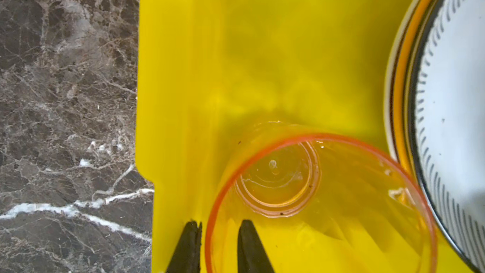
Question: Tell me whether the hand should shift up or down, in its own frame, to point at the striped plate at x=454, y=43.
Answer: up

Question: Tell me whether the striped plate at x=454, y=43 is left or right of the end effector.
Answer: right

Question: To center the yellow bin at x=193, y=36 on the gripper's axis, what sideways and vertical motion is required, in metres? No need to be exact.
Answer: 0.01 metres left / 0.07 metres up

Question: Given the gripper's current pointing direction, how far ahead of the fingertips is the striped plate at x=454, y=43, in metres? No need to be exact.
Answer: approximately 0.07 metres

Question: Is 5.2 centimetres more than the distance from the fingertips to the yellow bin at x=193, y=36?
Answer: no

